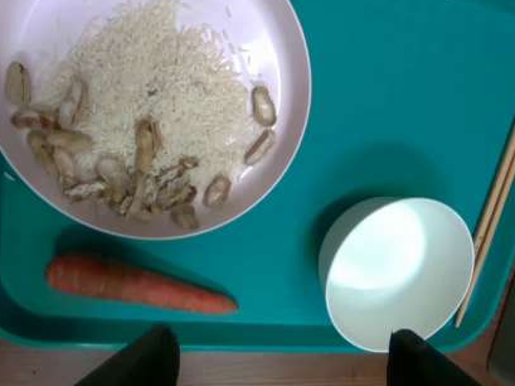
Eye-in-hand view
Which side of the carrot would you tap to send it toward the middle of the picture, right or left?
Left

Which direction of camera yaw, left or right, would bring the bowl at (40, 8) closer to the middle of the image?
Left

